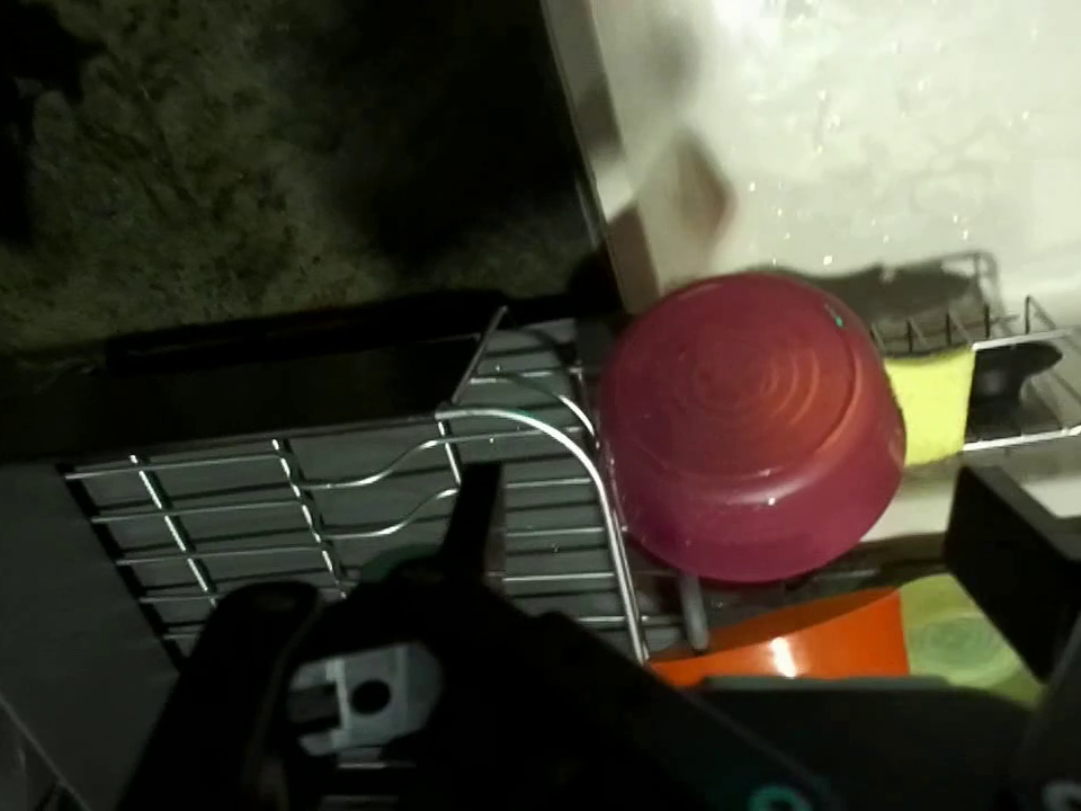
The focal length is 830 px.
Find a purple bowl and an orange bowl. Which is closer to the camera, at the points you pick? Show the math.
Purple bowl: pixel (753, 428), depth ≈ 27.0 cm
Orange bowl: pixel (810, 648), depth ≈ 34.7 cm
Comparison: 27.0 < 34.7
Closer: purple bowl
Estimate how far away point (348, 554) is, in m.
0.46
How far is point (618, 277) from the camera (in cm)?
41.3
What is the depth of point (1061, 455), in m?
0.48
